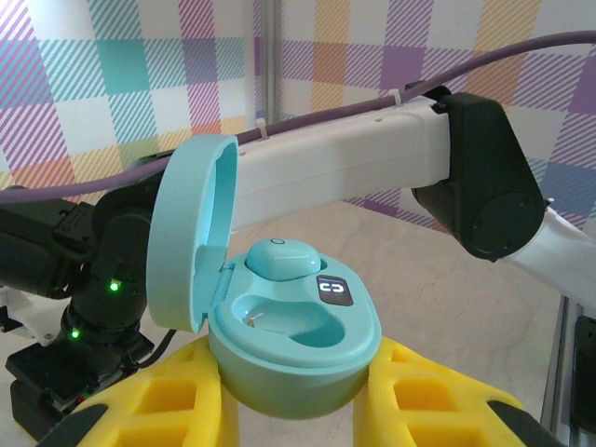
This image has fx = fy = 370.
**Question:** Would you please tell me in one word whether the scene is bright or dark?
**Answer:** Bright

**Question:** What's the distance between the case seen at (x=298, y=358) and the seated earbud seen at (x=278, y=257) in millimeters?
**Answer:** 35 mm.

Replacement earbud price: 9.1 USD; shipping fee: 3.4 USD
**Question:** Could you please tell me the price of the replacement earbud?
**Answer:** The replacement earbud costs 9.1 USD.

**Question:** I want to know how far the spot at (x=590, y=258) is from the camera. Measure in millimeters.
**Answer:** 308 mm.

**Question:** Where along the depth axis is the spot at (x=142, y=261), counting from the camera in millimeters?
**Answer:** 236 mm.

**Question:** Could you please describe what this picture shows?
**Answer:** A yellow gripper holds an open light blue earbud case with one earbud inside, while a white and black robot arm stands behind it in front of plaid-patterned walls.

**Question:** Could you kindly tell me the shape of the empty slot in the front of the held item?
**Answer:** The empty slot is a rounded oval.

